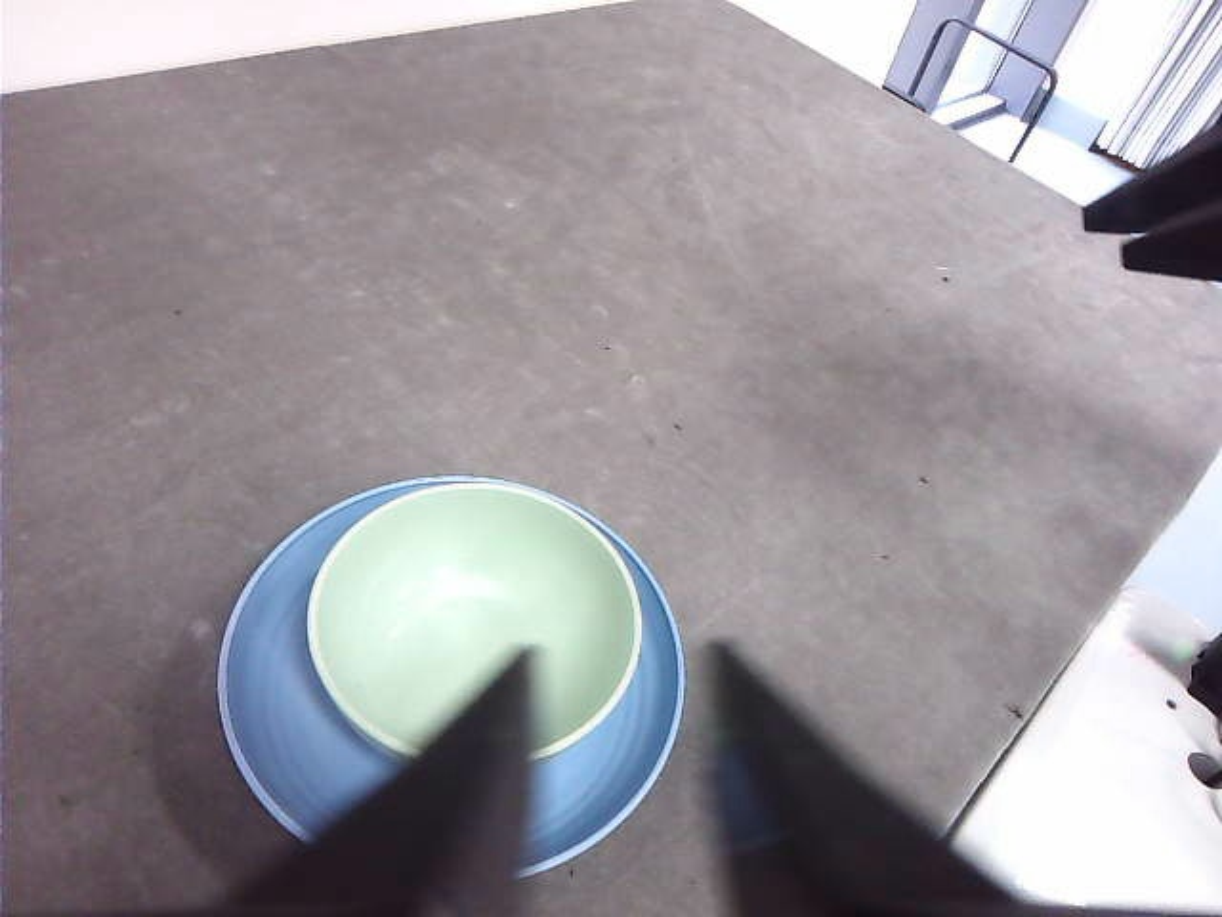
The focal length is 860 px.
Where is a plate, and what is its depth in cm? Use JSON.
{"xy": [308, 765], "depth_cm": 32.9}
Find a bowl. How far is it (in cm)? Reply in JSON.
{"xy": [461, 574], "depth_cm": 41.6}
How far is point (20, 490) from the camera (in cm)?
42.1
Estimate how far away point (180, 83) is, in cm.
69.9
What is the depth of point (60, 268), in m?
0.529
